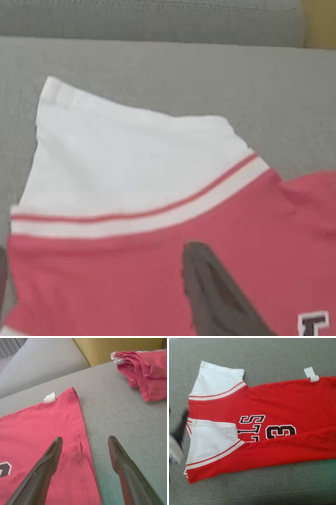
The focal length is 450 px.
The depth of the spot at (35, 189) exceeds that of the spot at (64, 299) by 3.8 cm.
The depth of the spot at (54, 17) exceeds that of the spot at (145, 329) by 30.8 cm.
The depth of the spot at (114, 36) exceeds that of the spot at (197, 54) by 13.0 cm.
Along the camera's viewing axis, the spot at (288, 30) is 68.8 cm out.
